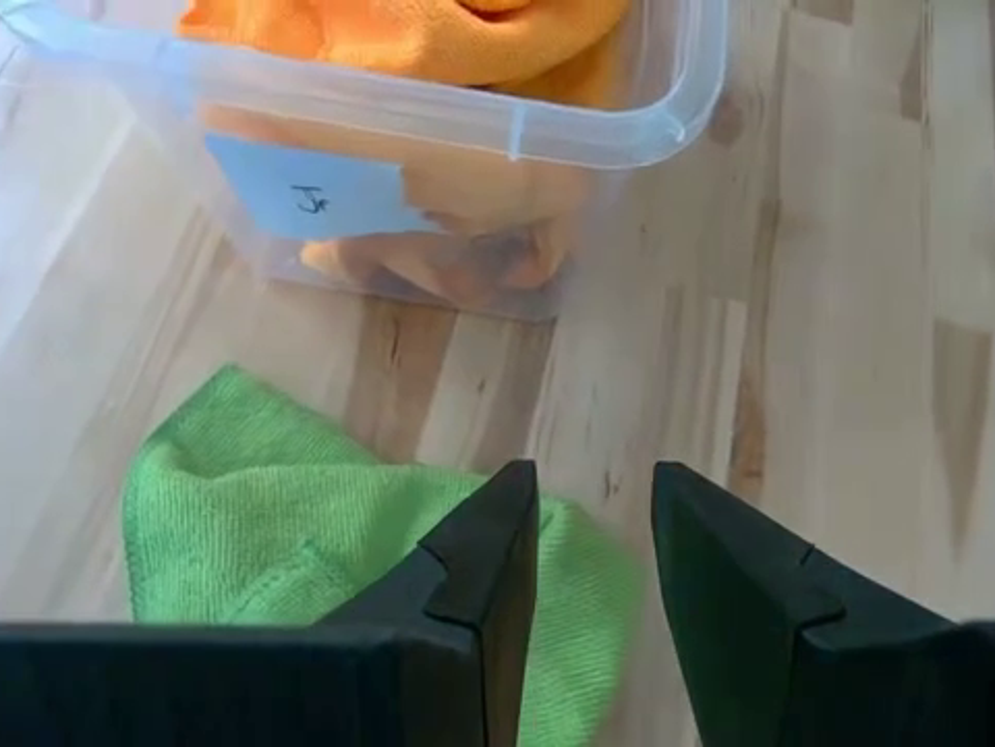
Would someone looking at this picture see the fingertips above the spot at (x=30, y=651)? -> Yes.
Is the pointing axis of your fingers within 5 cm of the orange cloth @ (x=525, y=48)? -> No.
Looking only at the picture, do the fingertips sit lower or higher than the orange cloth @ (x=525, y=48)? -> Lower.
